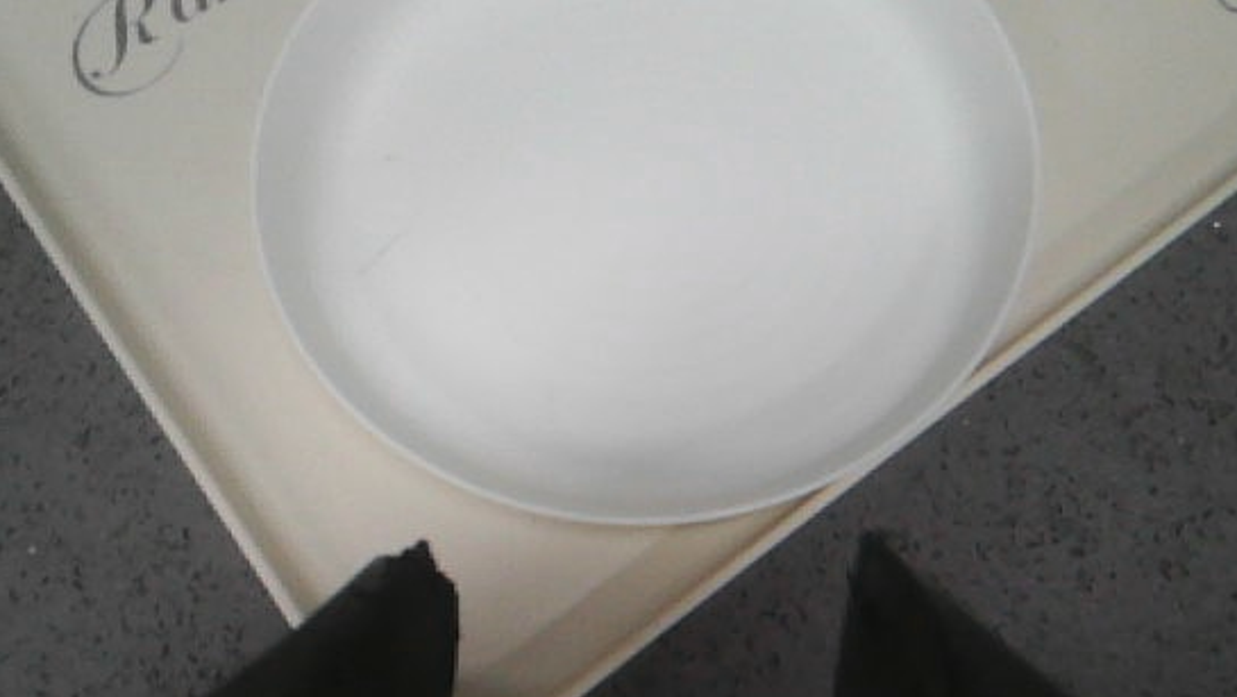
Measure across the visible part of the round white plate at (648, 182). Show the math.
Physical size ~ 18.1 cm
Edges: (257, 205), (1031, 205)
Apparent size = 1031 - 257 = 774 px
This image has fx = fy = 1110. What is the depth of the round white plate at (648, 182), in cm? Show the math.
Distance = focal length * physical size / apparent size = 1110 * 18.1 / 774 = 26.0 cm
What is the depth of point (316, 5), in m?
0.276
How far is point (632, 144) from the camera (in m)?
0.283
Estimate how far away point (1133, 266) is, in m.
0.258
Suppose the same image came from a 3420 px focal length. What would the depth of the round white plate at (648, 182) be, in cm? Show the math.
Distance = focal length * physical size / apparent size = 3420 * 18.1 / 774 = 80.0 cm
